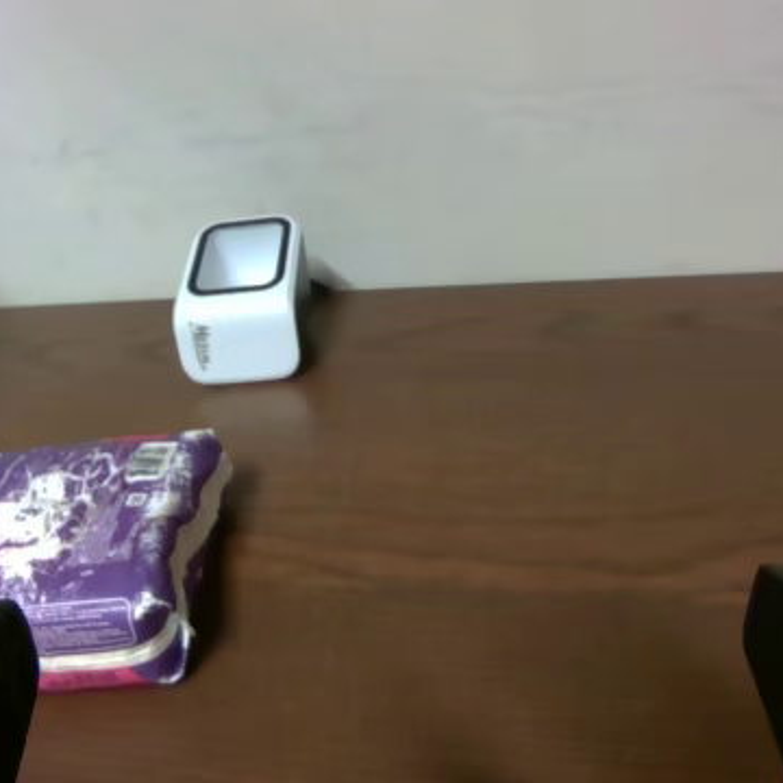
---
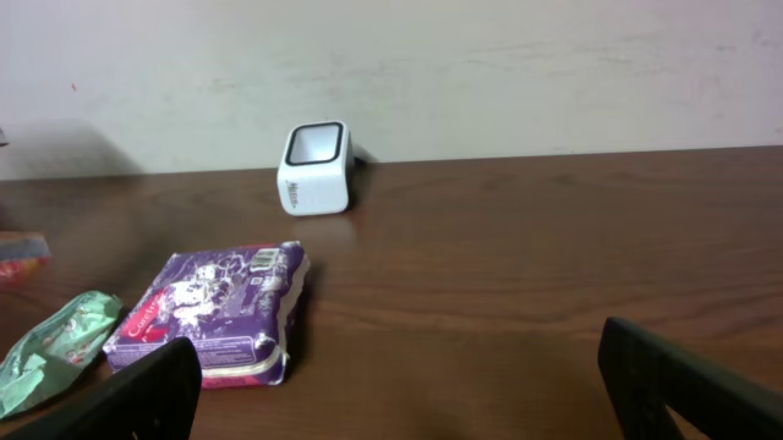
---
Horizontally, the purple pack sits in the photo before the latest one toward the left.
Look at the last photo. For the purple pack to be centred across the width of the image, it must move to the right.
